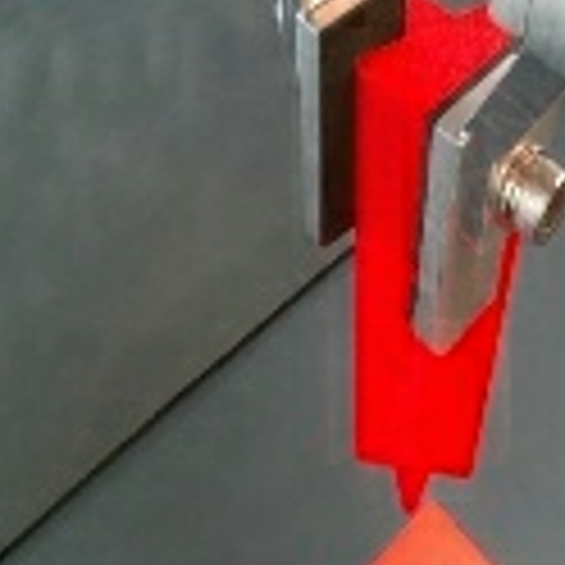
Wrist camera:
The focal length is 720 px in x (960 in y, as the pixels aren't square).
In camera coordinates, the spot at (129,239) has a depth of 45.2 cm.
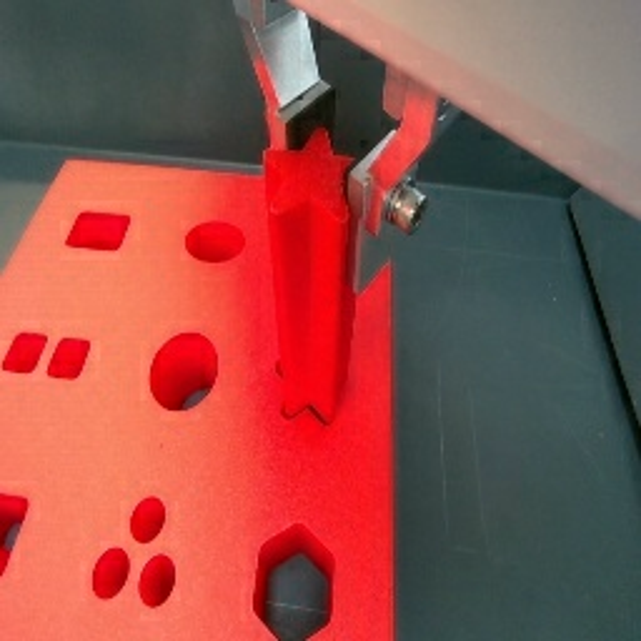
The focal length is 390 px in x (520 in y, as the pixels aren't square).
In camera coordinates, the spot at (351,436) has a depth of 18.9 cm.
